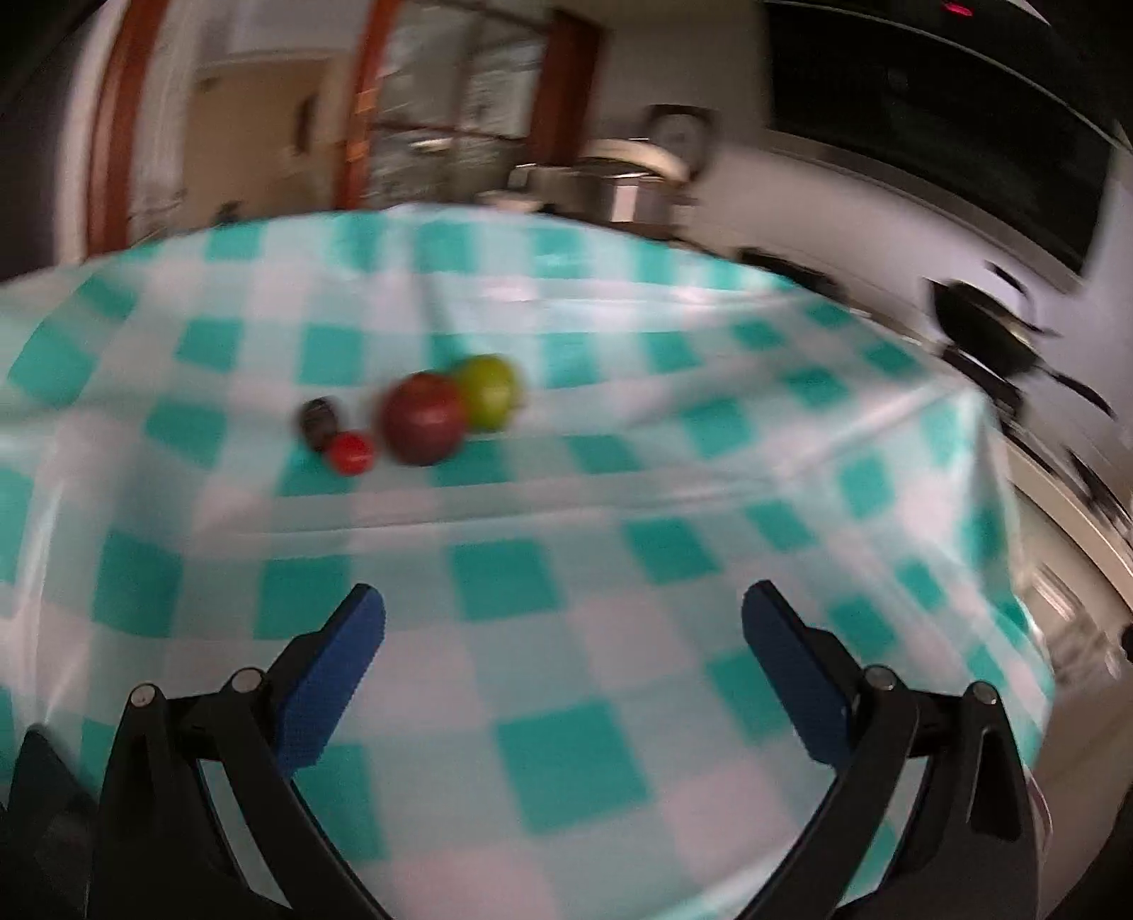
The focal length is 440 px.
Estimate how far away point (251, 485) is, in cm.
23.7
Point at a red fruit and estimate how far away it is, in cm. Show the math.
Pixel: (423, 420)
Edge pixels: (403, 380), (443, 459)
Size in pixels = sqrt((443 - 403)^2 + (459 - 380)^2) = 89 px
Real size ≈ 6.1 cm
Depth = focal length * real size / size in pixels = 440 * 6.1 / 89 = 30.2 cm
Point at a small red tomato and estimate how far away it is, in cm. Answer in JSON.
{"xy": [352, 451], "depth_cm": 26.6}
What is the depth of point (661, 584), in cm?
24.9
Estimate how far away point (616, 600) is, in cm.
23.3
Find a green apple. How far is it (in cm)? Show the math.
Pixel: (489, 384)
Edge pixels: (478, 355), (503, 427)
Size in pixels = sqrt((503 - 478)^2 + (427 - 355)^2) = 76 px
Real size ≈ 5.9 cm
Depth = focal length * real size / size in pixels = 440 * 5.9 / 76 = 34.2 cm
